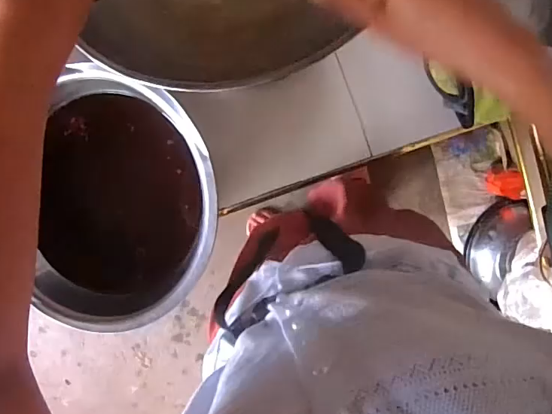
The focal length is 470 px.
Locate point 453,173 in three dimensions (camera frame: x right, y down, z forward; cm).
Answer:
(54.8, -10.6, 135.9)

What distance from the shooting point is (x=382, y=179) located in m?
1.44

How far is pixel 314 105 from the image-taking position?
0.55m

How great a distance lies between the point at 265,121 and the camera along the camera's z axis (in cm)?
56.2

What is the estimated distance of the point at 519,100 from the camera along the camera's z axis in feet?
0.80

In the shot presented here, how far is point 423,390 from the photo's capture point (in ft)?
0.66

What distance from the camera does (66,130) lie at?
530mm

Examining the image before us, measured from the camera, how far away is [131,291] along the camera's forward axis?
0.55 meters

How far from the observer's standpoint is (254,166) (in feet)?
1.87

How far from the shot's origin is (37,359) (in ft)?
5.49
